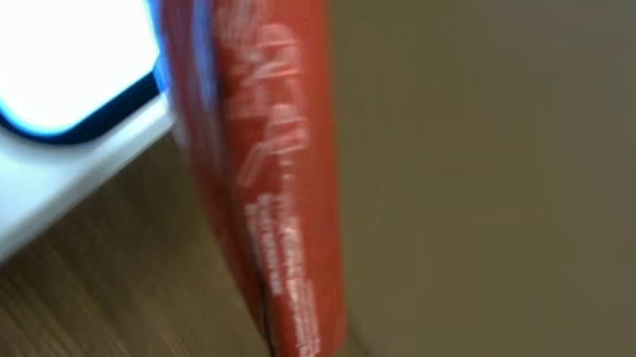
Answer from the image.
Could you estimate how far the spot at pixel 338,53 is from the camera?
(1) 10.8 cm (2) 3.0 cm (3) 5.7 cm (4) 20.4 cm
4
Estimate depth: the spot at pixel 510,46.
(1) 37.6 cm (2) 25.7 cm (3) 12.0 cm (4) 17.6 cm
4
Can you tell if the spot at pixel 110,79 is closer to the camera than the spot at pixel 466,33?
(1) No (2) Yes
2
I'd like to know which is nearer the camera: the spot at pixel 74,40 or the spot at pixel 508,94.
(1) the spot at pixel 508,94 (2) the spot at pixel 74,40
2
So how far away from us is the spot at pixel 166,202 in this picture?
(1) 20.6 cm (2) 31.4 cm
1
